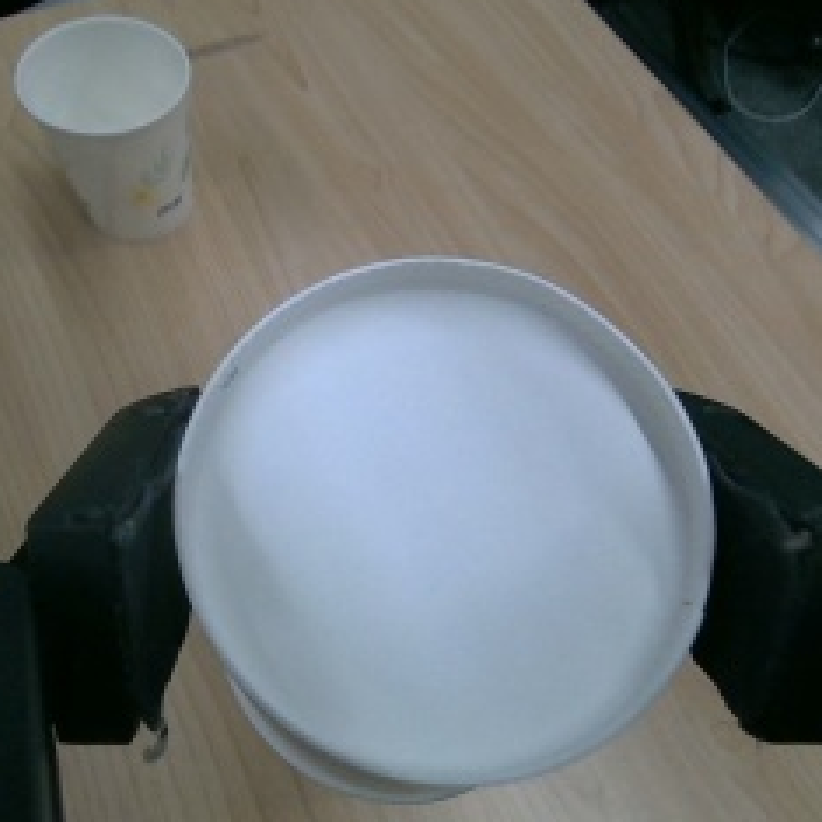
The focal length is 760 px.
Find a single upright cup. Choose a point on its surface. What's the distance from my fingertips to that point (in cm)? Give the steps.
Where the fingertips would meet: at (418, 445), depth ~ 11.2 cm
Single upright cup: at (110, 127), depth ~ 33.9 cm
Forward = object depth - fingertip depth = 33.9 - 11.2 = 22.7 cm
Right of the fingertips ~ -12.0 cm
Down from the fingertips ~ -12.9 cm
Total distance = sqrt(forward**2 + right**2 + down**2) = sqrt(22.7**2 + (-12.0)**2 + (-12.9)**2) = 28.7 cm
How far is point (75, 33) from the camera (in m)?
0.328
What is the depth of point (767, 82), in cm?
143.6
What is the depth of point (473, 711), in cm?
7.3
